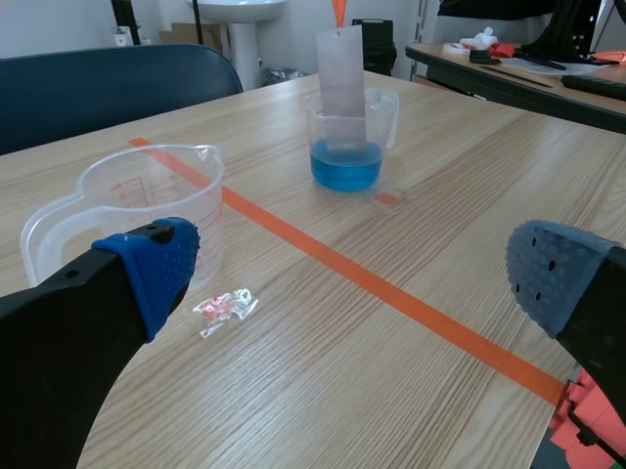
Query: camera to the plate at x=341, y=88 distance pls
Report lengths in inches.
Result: 14.1 inches
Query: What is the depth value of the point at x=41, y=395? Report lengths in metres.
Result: 0.063 metres
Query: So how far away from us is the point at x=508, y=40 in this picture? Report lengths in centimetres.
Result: 104.5 centimetres
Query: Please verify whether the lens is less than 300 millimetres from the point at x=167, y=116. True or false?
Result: false
